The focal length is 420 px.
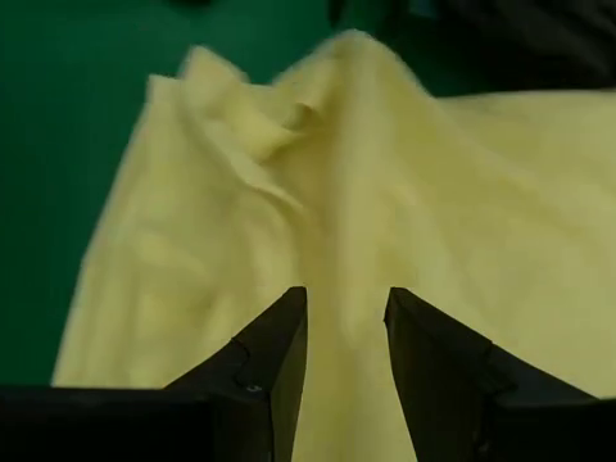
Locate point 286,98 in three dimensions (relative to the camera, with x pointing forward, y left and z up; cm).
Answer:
(23.6, 1.2, 7.5)

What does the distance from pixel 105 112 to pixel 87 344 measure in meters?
0.159

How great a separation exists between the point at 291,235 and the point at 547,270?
5.68 inches

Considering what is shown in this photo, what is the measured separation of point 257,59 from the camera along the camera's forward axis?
0.308 m

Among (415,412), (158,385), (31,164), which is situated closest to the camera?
(415,412)

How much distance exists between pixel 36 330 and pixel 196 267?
0.094 meters

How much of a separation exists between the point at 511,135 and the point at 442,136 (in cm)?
5.1

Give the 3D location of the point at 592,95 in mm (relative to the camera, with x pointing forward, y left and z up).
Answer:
(274, -184, 88)

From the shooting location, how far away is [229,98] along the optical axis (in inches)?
9.32

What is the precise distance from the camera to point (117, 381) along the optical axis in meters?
0.206

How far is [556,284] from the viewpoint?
23.2 centimetres

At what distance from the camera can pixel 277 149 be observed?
23.6cm

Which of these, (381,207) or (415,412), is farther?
(381,207)

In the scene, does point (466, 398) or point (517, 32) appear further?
point (517, 32)

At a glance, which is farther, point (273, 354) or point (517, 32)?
point (517, 32)

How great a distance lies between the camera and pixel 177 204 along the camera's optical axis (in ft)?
0.793

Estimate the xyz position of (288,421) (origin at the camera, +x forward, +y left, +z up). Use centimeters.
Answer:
(7.7, 0.4, -3.6)

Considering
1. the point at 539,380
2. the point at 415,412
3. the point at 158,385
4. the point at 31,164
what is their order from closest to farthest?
the point at 539,380
the point at 415,412
the point at 158,385
the point at 31,164

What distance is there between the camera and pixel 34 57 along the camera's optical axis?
0.988 feet

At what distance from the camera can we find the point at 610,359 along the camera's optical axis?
217 mm

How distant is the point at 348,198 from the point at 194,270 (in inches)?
3.62

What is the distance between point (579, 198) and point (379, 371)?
0.163 meters

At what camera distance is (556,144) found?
0.262 m
